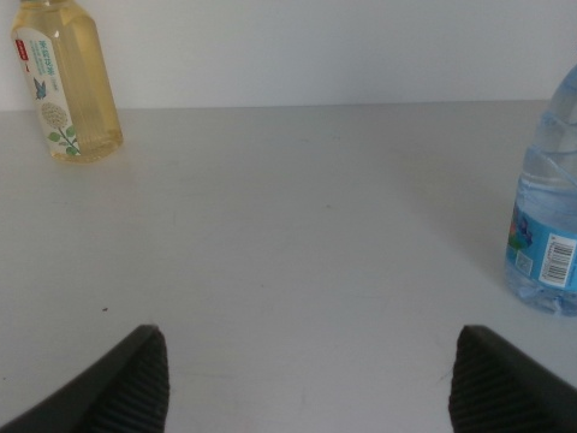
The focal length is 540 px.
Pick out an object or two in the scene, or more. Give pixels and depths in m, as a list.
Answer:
- tea bottle [65,79]: 0.485 m

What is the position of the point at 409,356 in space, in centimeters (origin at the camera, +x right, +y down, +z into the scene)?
(6.9, 8.0, 31.1)

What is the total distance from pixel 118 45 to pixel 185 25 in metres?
0.08

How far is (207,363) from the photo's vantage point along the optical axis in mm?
313

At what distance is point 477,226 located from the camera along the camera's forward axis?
41.1cm

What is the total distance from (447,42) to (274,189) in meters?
0.26

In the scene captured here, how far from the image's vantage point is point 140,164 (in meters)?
0.53

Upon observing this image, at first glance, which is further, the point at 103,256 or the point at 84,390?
the point at 103,256

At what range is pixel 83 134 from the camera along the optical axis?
1.691 feet

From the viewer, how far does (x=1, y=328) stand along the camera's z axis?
0.34 m

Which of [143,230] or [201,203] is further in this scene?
[201,203]

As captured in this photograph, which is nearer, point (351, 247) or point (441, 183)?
point (351, 247)

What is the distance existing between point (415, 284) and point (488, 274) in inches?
1.98

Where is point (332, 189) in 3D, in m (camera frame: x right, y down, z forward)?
(0.038, -0.023, 0.465)

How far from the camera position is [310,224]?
0.42 meters

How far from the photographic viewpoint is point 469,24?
0.56 m

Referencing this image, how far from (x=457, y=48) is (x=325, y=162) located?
200mm

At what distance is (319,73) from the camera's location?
23.62 inches
